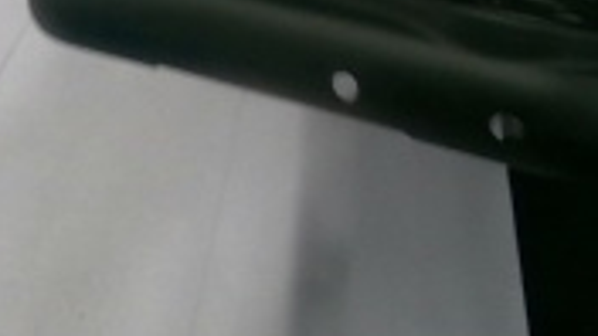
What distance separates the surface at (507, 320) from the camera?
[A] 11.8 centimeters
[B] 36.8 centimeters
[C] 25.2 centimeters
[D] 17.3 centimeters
[C] 25.2 centimeters
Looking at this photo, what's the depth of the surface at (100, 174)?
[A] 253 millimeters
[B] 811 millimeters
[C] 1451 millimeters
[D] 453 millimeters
[A] 253 millimeters
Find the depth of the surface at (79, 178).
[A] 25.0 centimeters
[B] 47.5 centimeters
[A] 25.0 centimeters
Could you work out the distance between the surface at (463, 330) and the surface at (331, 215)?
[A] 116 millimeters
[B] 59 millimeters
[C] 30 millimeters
[B] 59 millimeters
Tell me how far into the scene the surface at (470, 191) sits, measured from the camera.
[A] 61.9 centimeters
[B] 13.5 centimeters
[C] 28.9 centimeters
[C] 28.9 centimeters
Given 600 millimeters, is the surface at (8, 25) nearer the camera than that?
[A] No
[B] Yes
[B] Yes
